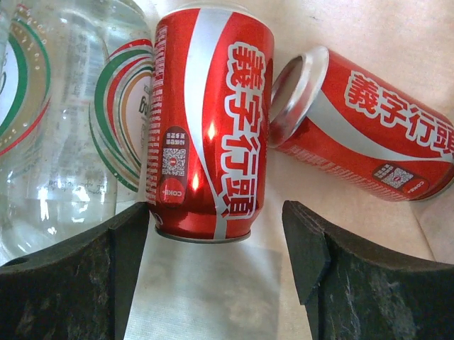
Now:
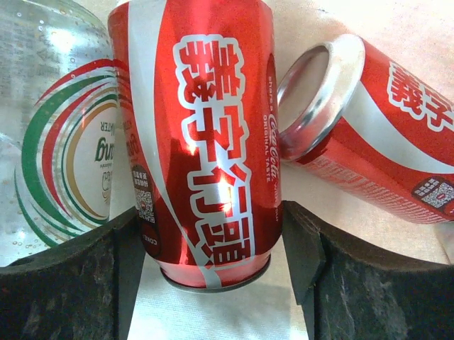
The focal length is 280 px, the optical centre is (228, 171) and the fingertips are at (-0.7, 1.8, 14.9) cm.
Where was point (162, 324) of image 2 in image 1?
[167, 273]
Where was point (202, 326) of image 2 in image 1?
[203, 278]
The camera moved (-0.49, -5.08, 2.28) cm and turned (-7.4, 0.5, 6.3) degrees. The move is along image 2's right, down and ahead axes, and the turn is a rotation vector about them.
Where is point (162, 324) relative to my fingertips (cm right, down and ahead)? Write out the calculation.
In image 1: (167, 273)
Lens distortion: small
Without the rotation = (167, 273) rotated by (7.4, -0.5, -6.3) degrees = (176, 240)
Disparity in y = 240 - 324 = -84 px
Pixels from centre = 240 - 171 = 69 px
Depth = (focal length × move down - pixels from centre × move ahead) / disparity = (280 × (-5.08) - 69 × 2.28) / (-84) = (-1422.4 - 157.32) / (-84) = -1579.72 / (-84) = 18.8 cm
Right of the camera = (x - centre x) × depth / focal length = (162 - 228) × 18.8 / 280 = -4.4 cm
Down from the camera = (y - centre y) × depth / focal length = (324 - 171) × 18.8 / 280 = 10.3 cm
From the fingertips = (right, down, depth) - fingertips = (-4.4, 10.3, 18.8) - (-0.7, 1.8, 14.9) = (-3.7, 8.5, 3.9) cm
Would closing now pinch that exact spot? no
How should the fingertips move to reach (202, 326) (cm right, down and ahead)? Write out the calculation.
In image 1: (203, 278)
Lens distortion: small
Without the rotation = (203, 278) rotated by (7.4, -0.5, -6.3) degrees = (211, 241)
Disparity in y = 241 - 326 = -85 px
Pixels from centre = 241 - 171 = 70 px
Depth = (focal length × move down - pixels from centre × move ahead) / disparity = (280 × (-5.08) - 70 × 2.28) / (-85) = (-1422.4 - 159.6) / (-85) = -1582 / (-85) = 18.6 cm
Right of the camera ≈ -1.7 cm
Down from the camera ≈ 10.5 cm
From the fingertips = (right, down, depth) - fingertips = (-1.7, 10.5, 18.6) - (-0.7, 1.8, 14.9) = (-1.0, 8.7, 3.7) cm
Would closing now pinch that exact spot? no
